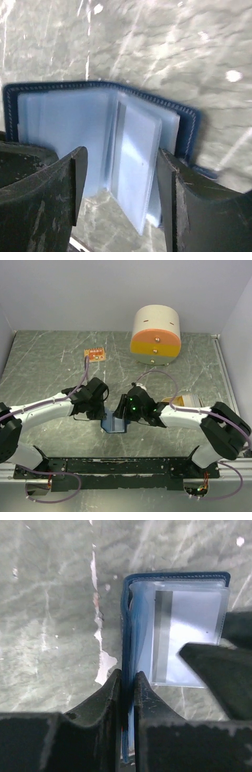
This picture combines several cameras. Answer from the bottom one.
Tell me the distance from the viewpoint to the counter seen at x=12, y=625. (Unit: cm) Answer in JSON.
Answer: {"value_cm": 15.9}
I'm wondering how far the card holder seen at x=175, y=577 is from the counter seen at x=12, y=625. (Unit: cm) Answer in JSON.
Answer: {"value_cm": 12.1}
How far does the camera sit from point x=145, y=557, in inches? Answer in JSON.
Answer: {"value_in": 6.3}
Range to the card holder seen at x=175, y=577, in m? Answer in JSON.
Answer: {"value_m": 0.168}
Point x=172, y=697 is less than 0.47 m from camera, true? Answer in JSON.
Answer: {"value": true}
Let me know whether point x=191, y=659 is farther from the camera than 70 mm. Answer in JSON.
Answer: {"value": true}
